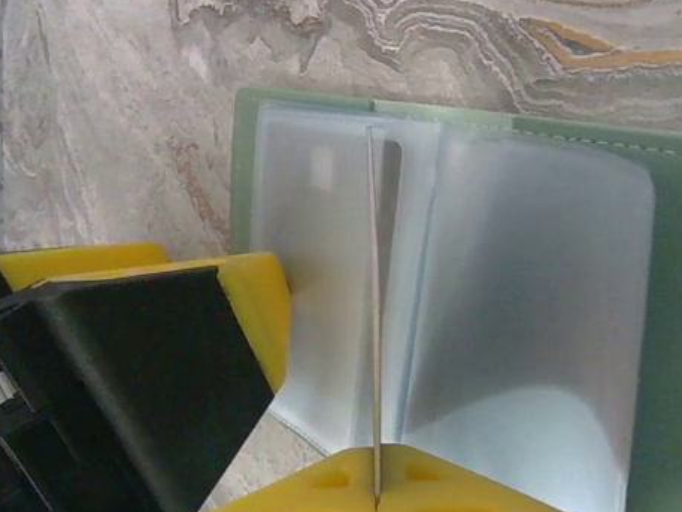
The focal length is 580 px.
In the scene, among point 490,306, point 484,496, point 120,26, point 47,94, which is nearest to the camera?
point 484,496

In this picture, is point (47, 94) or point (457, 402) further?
point (47, 94)

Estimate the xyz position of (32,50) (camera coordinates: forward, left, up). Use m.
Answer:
(0.398, 0.207, 0.138)

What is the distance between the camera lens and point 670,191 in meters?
0.098

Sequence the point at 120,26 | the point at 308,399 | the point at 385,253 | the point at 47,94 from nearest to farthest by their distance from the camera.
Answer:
1. the point at 385,253
2. the point at 308,399
3. the point at 120,26
4. the point at 47,94

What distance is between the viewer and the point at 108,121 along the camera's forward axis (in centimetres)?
30.0

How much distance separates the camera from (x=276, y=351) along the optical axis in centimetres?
14.8

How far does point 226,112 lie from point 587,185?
0.463 ft

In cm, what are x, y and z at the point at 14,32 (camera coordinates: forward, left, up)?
(43.2, 23.7, 16.3)

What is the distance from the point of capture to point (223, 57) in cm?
21.1

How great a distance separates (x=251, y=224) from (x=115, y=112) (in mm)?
135

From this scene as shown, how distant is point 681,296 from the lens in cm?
9.8

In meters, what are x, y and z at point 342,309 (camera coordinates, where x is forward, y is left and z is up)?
(0.167, -0.001, -0.015)

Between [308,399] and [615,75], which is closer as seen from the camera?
[615,75]

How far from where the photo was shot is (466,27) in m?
0.130

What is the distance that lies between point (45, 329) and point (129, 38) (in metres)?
0.199

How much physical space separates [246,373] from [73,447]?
0.128ft

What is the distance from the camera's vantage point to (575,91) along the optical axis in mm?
111

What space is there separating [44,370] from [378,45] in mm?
109

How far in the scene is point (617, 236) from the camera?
0.339 feet

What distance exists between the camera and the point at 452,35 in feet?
0.435

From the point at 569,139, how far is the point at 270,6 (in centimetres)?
11.5

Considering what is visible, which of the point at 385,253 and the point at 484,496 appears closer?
the point at 484,496
